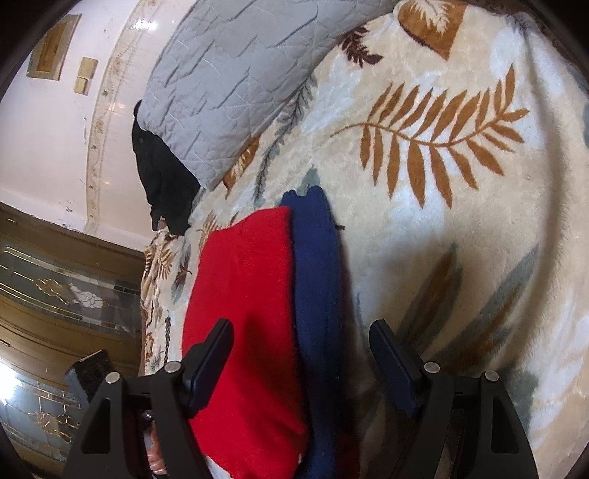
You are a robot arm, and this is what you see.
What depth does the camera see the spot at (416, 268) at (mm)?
119 mm
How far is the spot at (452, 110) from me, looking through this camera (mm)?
111 mm
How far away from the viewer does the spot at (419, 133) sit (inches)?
5 in
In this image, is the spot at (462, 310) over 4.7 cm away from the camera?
yes
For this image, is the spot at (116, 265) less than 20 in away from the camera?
no
